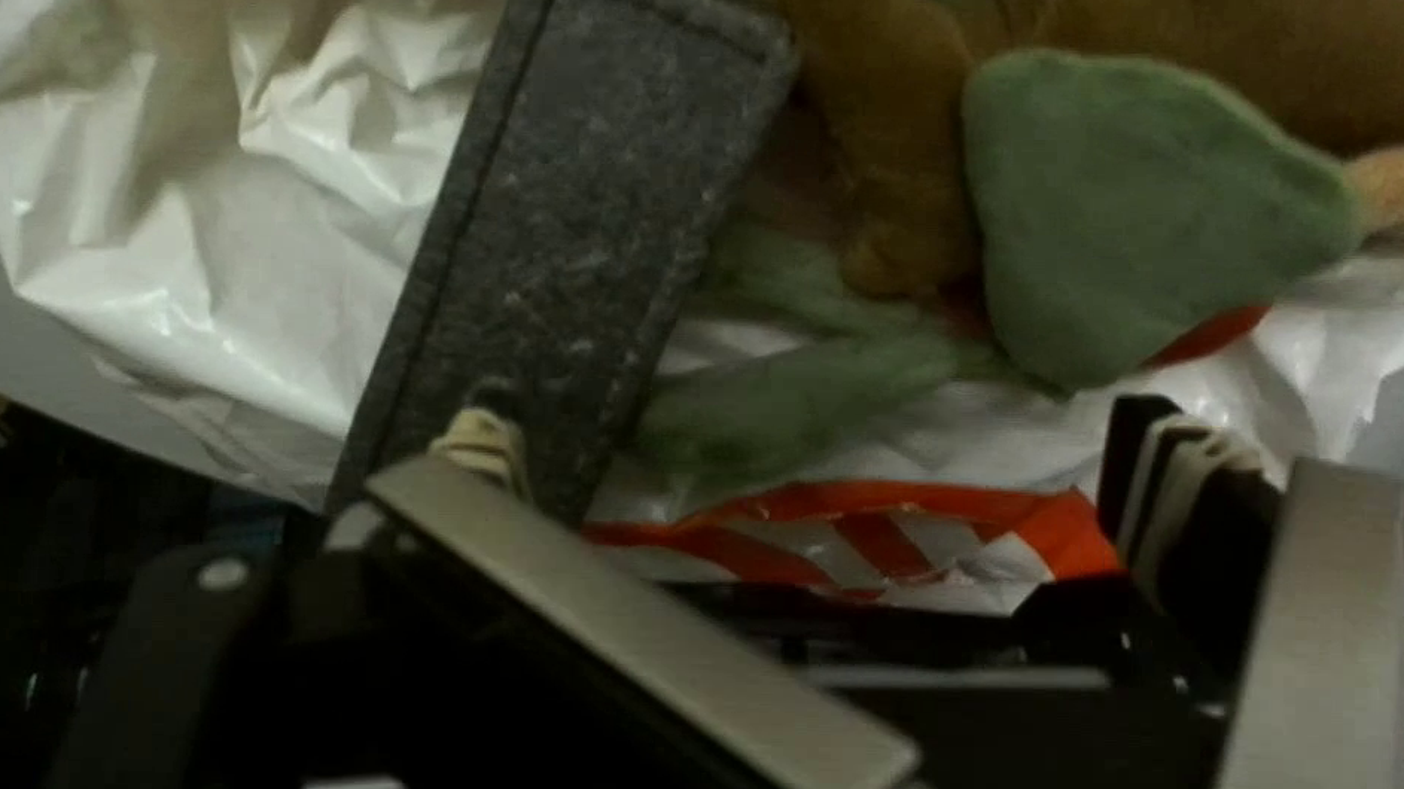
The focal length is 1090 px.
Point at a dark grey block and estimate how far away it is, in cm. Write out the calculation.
Position in the image: (640, 67)
Edge pixels: (434, 213), (680, 311)
Size in the image = sqrt((680 - 434)^2 + (311 - 213)^2) = 265 px
True size ≈ 4.6 cm
Depth = focal length * true size / size in the image = 1090 * 4.6 / 265 = 18.9 cm
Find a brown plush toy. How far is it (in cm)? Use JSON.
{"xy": [1315, 12], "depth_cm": 18.2}
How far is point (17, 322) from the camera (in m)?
0.382
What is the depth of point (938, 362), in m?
0.236
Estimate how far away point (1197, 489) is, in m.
0.138
